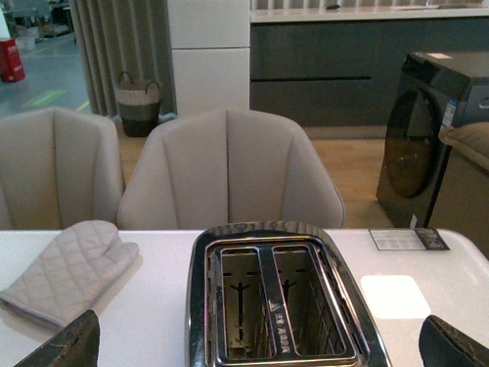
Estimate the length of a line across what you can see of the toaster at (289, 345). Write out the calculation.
Physical size ~ 14.9 cm
Edges: (186, 345), (383, 345)
Size in the image = 383 - 186 = 197 px
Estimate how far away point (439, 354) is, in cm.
9.2
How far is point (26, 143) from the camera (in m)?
0.958
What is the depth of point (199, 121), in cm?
88.3
